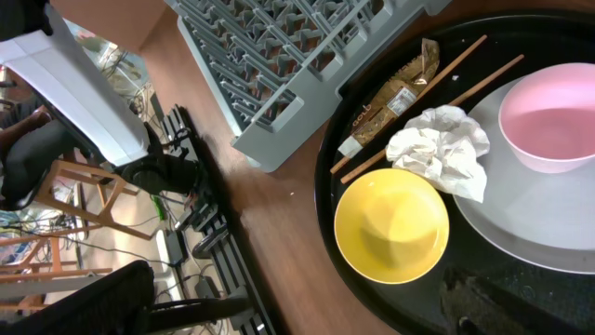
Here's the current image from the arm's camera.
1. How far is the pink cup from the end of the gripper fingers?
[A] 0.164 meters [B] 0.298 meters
B
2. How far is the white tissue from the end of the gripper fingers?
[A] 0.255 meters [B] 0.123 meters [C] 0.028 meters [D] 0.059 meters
A
